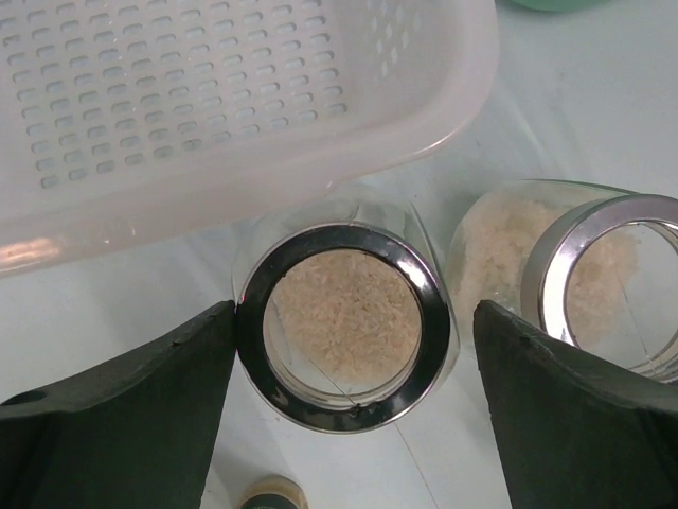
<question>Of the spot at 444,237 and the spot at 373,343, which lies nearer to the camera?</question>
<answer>The spot at 373,343.</answer>
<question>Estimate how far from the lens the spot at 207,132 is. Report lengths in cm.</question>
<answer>24.4 centimetres.</answer>
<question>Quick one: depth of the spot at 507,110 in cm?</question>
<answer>24.2 centimetres.</answer>
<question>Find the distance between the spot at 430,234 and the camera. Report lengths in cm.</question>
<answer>24.5 centimetres.</answer>
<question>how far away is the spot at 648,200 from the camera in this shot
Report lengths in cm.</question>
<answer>13.8 centimetres.</answer>
